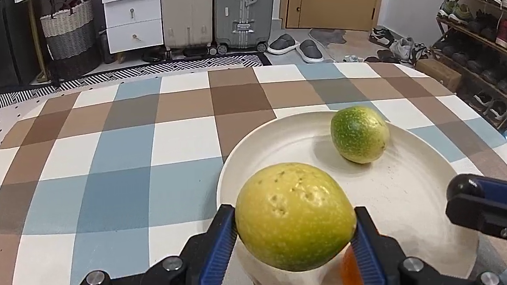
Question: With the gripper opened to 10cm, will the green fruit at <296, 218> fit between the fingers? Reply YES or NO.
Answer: YES

